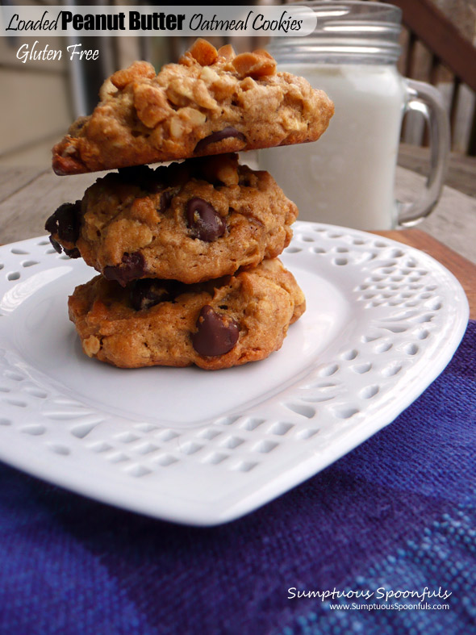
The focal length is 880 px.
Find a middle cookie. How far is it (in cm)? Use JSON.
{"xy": [177, 220], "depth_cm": 22.7}
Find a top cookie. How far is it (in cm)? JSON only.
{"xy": [193, 112], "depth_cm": 20.6}
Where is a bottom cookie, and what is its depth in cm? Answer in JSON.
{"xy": [188, 319], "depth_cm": 23.7}
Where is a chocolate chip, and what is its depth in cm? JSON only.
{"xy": [219, 138], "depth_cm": 21.2}
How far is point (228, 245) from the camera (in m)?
0.23
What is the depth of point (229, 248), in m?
0.23
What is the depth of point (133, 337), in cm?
23.3
